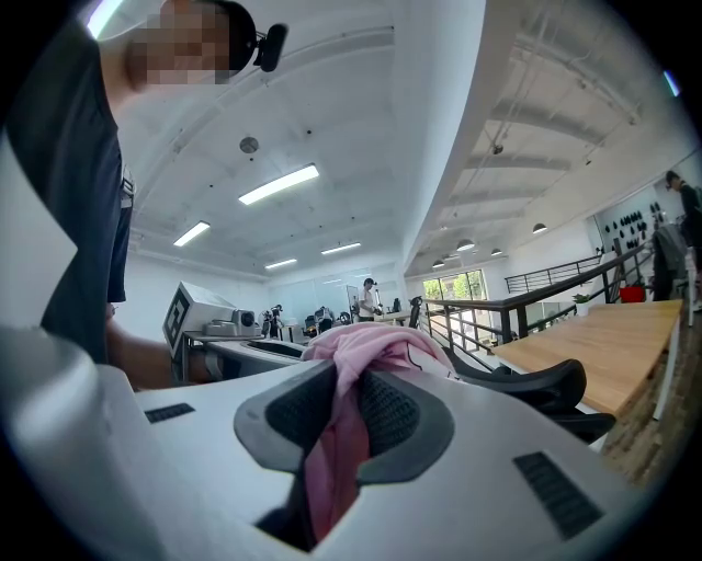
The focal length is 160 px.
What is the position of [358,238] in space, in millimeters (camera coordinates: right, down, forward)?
(347, -1544, 5960)

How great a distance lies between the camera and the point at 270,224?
4415 millimetres

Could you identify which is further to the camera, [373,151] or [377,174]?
[377,174]

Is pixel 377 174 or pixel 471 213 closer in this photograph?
pixel 377 174

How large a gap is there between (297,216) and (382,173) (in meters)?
2.490

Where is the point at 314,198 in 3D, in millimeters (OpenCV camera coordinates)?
(-828, -1973, 3738)

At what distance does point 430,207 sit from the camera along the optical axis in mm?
1840

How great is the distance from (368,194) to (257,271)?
4980mm

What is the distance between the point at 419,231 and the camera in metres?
2.643

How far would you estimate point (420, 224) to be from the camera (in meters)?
2.441

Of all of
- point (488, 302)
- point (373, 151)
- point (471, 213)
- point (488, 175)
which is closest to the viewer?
point (488, 302)

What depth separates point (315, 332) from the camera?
212.44 inches

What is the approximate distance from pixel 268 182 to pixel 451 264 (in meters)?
6.418

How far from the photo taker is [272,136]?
1.875 m

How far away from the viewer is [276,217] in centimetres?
418.5

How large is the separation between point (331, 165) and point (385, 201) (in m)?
1.995

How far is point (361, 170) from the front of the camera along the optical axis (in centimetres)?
305.4
